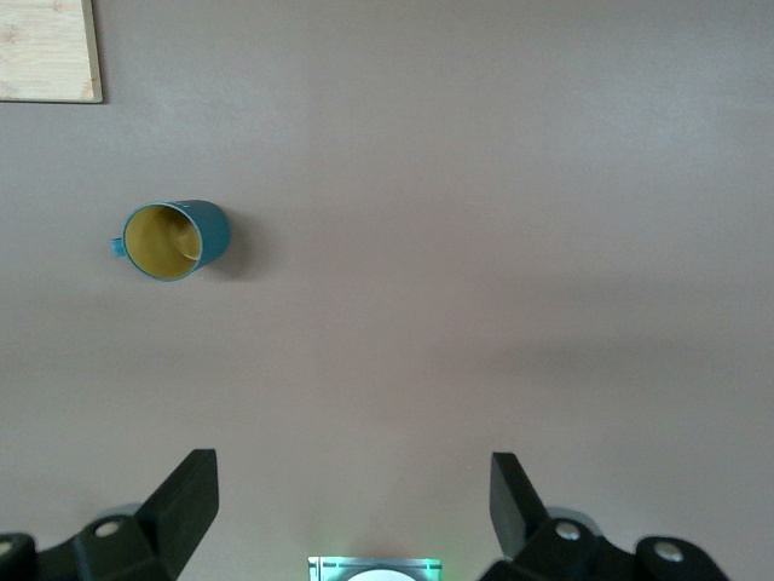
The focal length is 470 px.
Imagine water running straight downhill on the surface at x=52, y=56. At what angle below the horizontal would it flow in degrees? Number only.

1

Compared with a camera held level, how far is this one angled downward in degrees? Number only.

76

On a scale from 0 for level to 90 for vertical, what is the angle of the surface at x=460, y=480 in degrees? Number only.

0

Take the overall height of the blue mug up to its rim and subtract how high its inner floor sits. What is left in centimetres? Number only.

8.9

